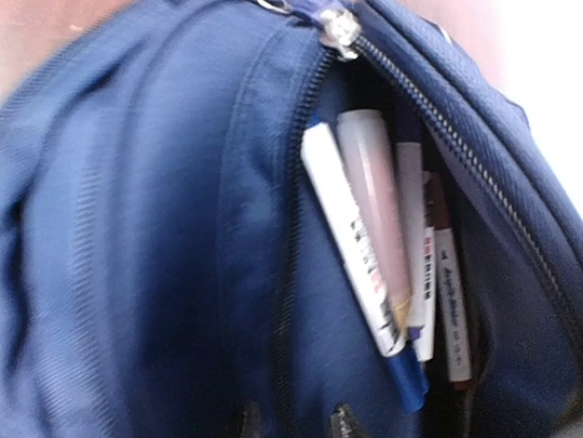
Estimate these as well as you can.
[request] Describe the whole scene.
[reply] A dark blue fabric bag with its zipper partly open fills most of the view. Inside the opening are several pens or markers, mostly white with printed text, along with a pinkish tube-shaped item with a tan, pointed end. A pinkish-brown surface and a bright white area show behind the bag, and two dark tips poke in at the bottom edge.
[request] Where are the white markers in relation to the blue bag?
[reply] In the bag's open pocket
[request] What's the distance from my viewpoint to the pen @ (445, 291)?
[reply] That's 180 millimetres.
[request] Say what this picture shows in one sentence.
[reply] A close view of an unzipped navy blue bag holding several pens or markers and a pinkish tube-shaped item.
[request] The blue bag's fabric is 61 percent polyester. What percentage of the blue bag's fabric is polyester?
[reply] 61 percent
